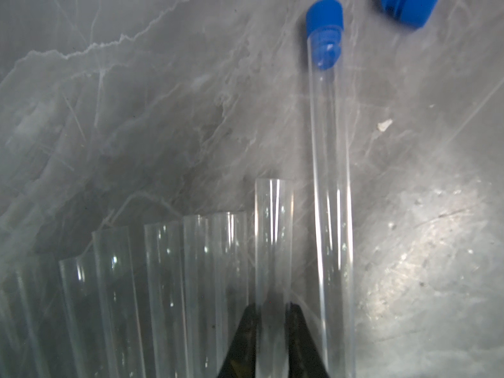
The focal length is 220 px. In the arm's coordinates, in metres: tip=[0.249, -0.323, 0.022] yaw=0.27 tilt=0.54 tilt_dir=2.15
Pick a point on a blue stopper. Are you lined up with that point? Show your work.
Blue stopper: at (324, 32)
Where the gripper would land: (283, 306)
Error right in the image ≈ 0.020 m
Error up in the image ≈ 0.115 m
Image right, in the arm's axes = (cos(yaw), sin(yaw)) = (cos(0.27), sin(0.27)) = (0.964, 0.267)
Image up, in the arm's axes = (-sin(yaw), cos(yaw)) = (-0.267, 0.964)
Move = error right × image right + error up × image up = 0.020 × (0.964, 0.267) + 0.115 × (-0.267, 0.964) = (-0.011, 0.116) m
Goal = tip + move = (0.249, -0.323) + (-0.011, 0.116) = (0.238, -0.207) m
Length of the move = √((-0.011)² + 0.116²) = 0.117 m
Lined up (within 0.02 m)? 0.117 ≥ 0.02, so no
